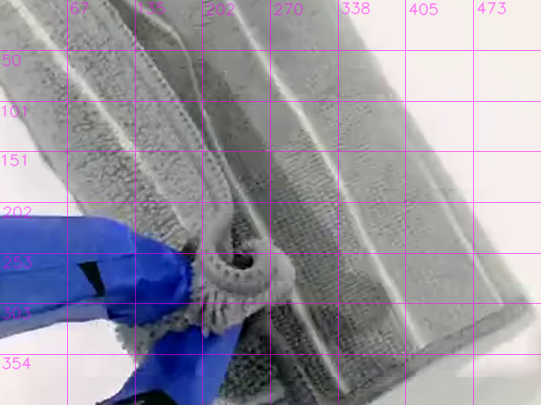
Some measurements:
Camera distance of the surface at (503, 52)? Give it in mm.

194 mm or so.

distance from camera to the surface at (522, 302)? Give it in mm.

Roughly 197 mm from the viewpoint.

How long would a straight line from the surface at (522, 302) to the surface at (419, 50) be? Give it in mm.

Around 82 mm, point to point.

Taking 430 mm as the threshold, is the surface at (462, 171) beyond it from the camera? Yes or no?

No.

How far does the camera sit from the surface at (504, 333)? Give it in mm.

The depth is 199 mm.

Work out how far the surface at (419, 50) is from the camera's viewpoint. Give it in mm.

Roughly 205 mm.

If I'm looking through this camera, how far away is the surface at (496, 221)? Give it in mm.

200 mm, roughly.

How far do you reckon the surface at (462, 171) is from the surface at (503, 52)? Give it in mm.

I get 36 mm.

